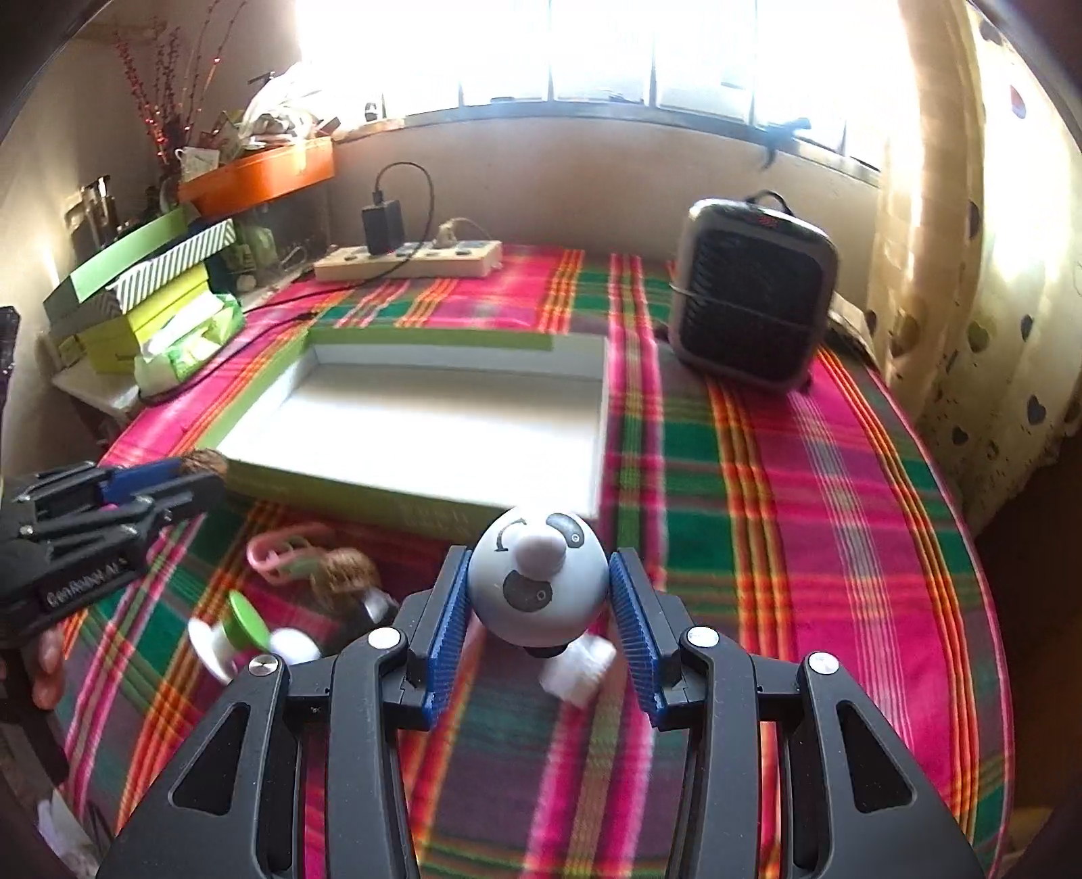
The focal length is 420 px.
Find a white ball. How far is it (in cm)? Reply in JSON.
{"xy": [539, 566], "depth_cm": 10.4}
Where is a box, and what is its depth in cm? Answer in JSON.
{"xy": [422, 431], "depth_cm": 25.3}
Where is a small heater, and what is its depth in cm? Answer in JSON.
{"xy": [753, 285], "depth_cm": 23.7}
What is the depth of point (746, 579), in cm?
17.8
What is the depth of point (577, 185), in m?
0.493
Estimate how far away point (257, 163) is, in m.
0.367
